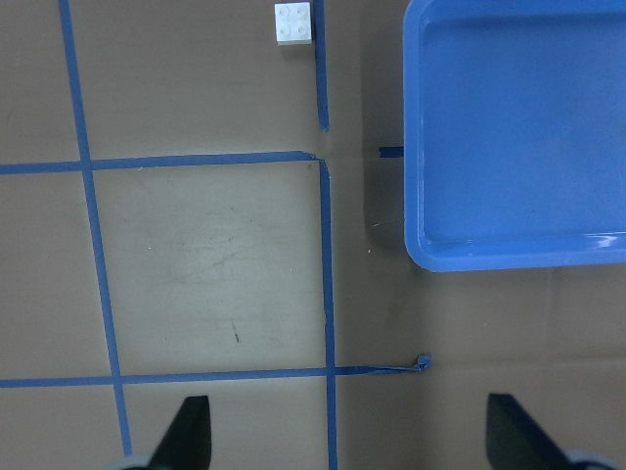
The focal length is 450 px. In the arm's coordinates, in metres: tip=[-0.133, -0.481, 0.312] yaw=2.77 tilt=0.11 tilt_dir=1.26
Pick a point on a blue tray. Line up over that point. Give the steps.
Blue tray: pixel (515, 82)
Going straight down, the gripper lands at: (325, 224)
Gap right in the picture: about 0.187 m
Gap up in the picture: about 0.140 m
Picture right, in the arm's axes = (cos(yaw), sin(yaw)) = (cos(2.77), sin(2.77)) = (-0.932, 0.363)
Picture up, in the arm's axes = (-sin(yaw), cos(yaw)) = (-0.363, -0.932)
Move = gap right * picture right + gap up * picture up = 0.187 * (-0.932, 0.363) + 0.140 * (-0.363, -0.932) = (-0.225, -0.063) m
Goal = tip + move = (-0.133, -0.481) + (-0.225, -0.063) = (-0.358, -0.544) m
Length of the move = sqrt((-0.225)^2 + (-0.063)^2) = 0.234 m
Lined up before the move (within 0.02 m)? 0.234 >= 0.02, so no
